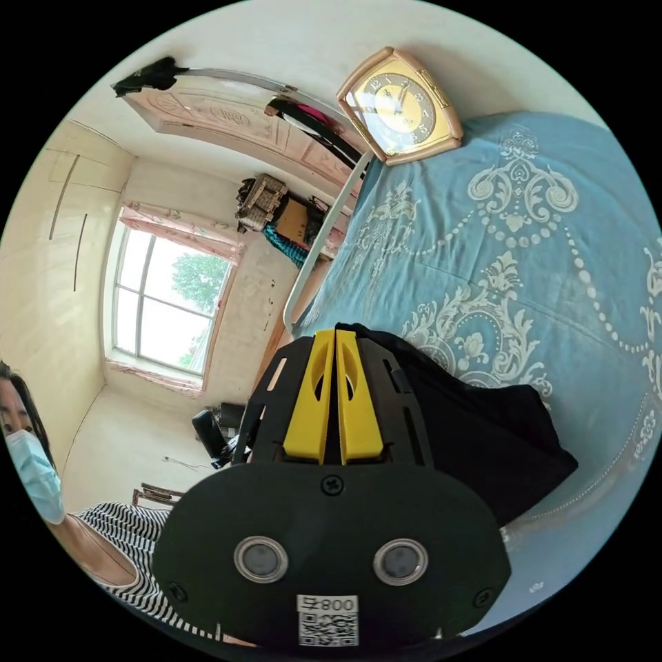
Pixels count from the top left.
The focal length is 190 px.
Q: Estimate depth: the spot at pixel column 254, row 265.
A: 315.7 centimetres
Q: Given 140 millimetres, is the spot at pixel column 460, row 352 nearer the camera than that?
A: nope
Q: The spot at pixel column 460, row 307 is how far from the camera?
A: 34.4 centimetres
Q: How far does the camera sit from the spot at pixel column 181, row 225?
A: 224.6 centimetres
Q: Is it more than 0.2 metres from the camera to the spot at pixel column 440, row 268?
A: yep
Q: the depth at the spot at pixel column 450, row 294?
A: 37.0 centimetres
